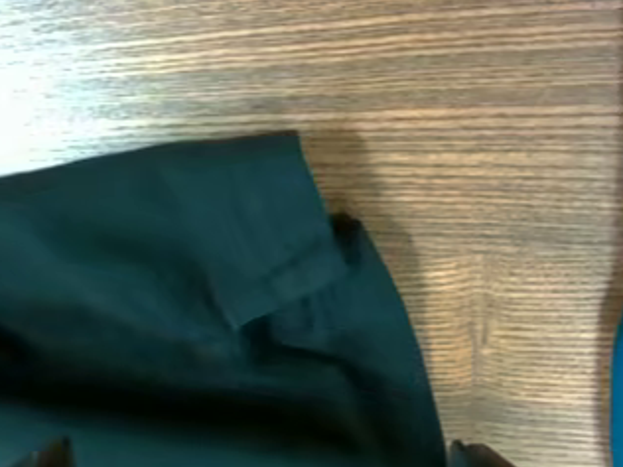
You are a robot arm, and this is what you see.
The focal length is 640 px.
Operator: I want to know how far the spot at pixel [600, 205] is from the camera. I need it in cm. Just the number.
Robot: 18.8
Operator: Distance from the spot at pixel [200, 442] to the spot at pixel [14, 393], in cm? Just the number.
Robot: 7.4
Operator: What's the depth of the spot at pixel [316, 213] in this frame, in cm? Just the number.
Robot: 19.5
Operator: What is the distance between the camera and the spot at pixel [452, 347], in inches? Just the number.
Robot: 8.0
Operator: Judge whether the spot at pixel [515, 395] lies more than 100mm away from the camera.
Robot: Yep
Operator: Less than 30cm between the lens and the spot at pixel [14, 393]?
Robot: Yep
